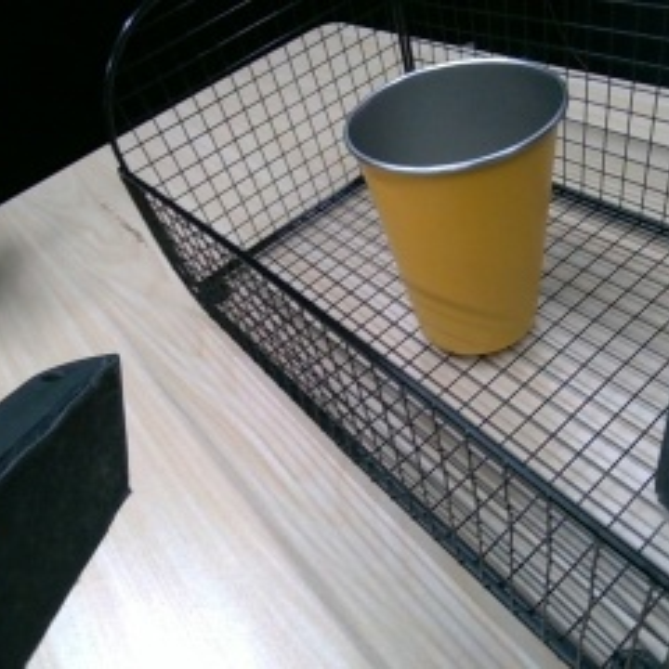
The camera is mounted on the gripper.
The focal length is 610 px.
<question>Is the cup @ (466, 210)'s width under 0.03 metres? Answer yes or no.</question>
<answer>no</answer>
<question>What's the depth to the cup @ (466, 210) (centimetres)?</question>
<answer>22.2</answer>
